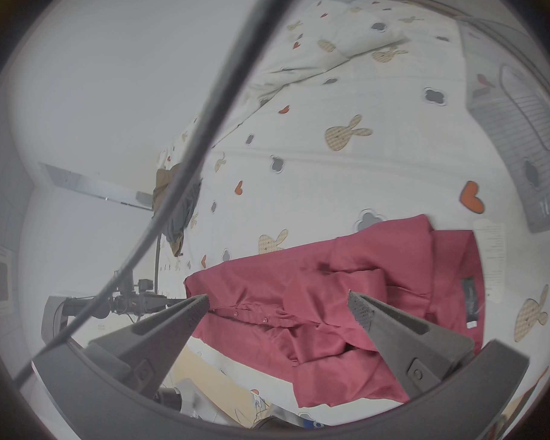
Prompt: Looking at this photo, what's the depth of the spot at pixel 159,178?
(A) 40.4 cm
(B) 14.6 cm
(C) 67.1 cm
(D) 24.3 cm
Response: C

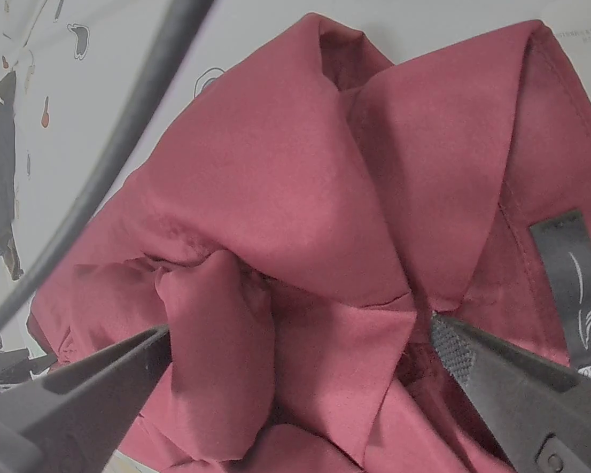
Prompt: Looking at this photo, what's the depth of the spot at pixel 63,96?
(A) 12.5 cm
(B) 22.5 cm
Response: B

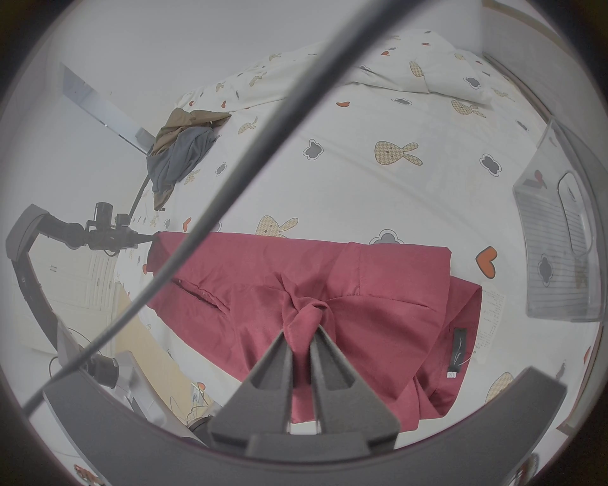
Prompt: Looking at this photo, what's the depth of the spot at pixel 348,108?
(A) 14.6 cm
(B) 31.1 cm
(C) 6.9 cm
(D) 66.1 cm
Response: B

